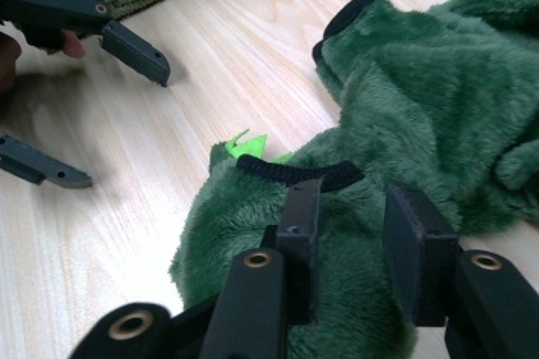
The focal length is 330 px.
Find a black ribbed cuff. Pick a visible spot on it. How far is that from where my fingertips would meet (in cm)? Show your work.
Where the fingertips would meet: at (345, 207), depth ≈ 11.2 cm
Black ribbed cuff: at (298, 171), depth ≈ 11.1 cm
Forward = object depth - fingertip depth = 11.1 - 11.2 = -0.1 cm
Right of the fingertips ≈ -1.6 cm
Down from the fingertips ≈ -1.2 cm
Total distance = sqrt(forward^2 + right^2 + down^2) = sqrt((-0.1)^2 + (-1.6)^2 + (-1.2)^2) = 2.0 cm
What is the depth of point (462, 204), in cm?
13.4
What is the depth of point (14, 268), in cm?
17.1
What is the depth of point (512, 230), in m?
0.147
